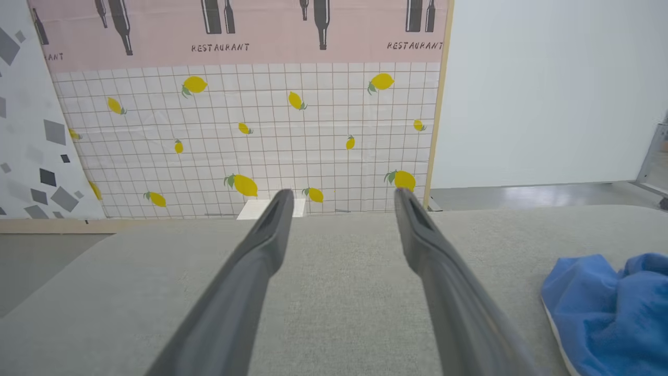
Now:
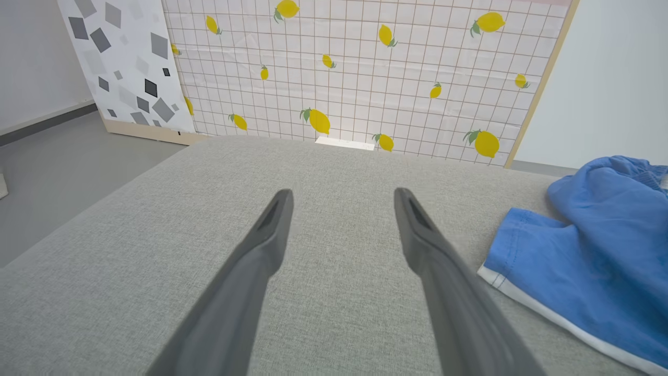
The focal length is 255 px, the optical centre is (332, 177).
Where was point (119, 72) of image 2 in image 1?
[6, 164]
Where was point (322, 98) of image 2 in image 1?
[244, 163]
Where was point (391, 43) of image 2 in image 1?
[302, 106]
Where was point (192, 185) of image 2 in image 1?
[82, 308]
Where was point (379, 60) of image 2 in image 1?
[294, 122]
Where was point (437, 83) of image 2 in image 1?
[350, 136]
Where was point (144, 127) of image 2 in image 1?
[42, 221]
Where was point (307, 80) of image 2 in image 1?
[226, 148]
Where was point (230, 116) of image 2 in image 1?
[146, 194]
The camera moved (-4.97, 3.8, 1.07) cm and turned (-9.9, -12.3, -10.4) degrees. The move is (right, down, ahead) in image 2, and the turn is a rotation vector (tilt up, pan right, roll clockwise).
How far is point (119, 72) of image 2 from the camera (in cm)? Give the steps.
In image 1: (6, 164)
Lens distortion: too large to triangulate
Depth by eye ~ 107.5 cm
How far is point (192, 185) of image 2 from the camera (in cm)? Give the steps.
In image 1: (82, 308)
Lens distortion: too large to triangulate
Depth by eye ~ 33.7 cm
